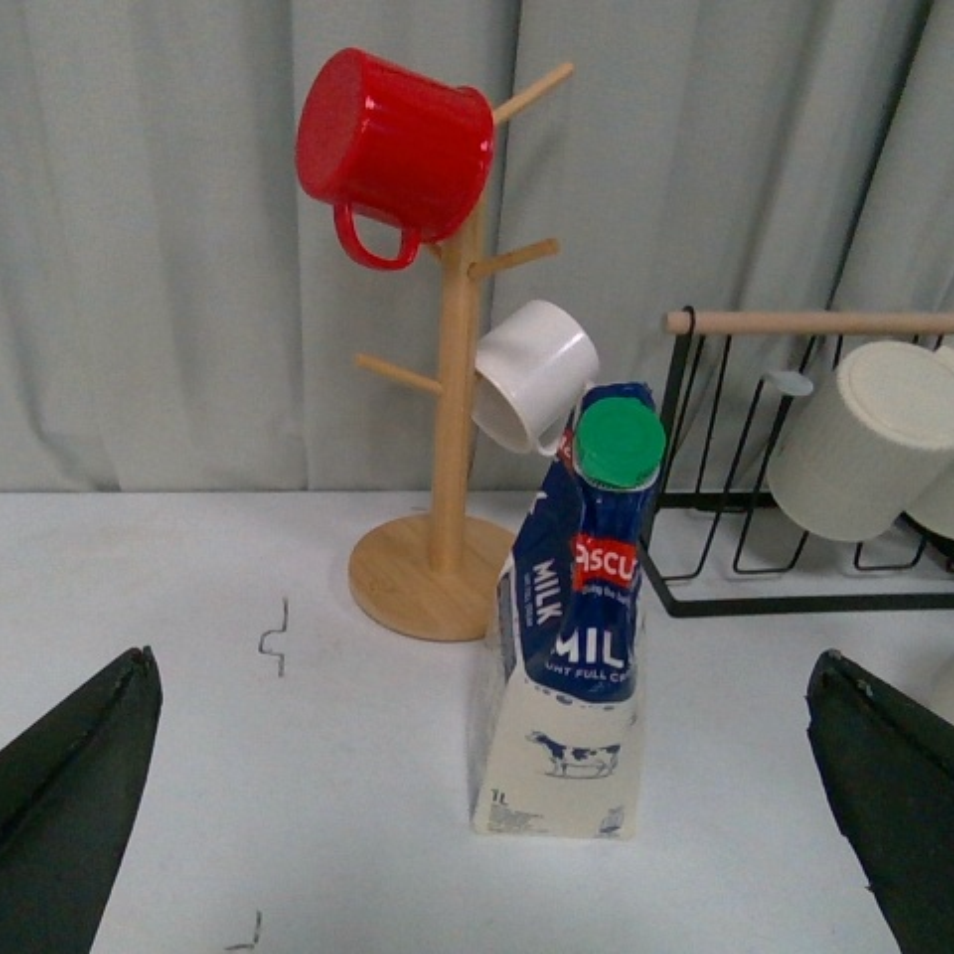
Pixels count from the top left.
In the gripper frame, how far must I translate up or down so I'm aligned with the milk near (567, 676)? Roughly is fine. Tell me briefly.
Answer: Should be 133 millimeters down.
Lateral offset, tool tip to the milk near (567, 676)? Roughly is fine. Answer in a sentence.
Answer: It's 53 millimeters to the right.
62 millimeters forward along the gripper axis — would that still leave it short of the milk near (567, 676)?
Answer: yep
